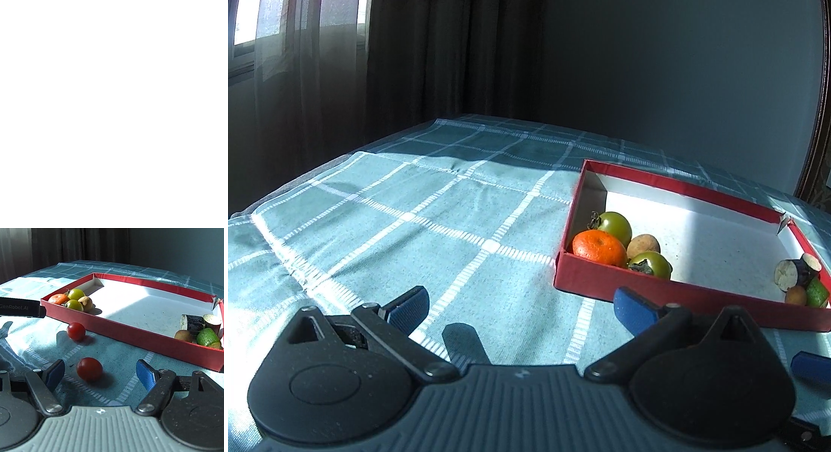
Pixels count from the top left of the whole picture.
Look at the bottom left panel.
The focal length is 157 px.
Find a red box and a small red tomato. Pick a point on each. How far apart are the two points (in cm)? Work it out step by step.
Red box: pixel (133, 336), depth ~ 20.0 cm
Small red tomato: pixel (89, 369), depth ~ 15.7 cm
Difference in the image plane ~ 6.3 cm
Depth difference = 20.0 - 15.7 = 4.3 cm
Total distance = sqrt(difference in the image plane**2 + depth difference**2) = sqrt(6.3**2 + 4.3**2) = 7.6 cm
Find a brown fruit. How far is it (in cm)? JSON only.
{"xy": [86, 303], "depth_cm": 27.8}
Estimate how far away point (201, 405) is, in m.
0.05
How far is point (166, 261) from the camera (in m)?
1.09
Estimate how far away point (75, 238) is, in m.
0.92
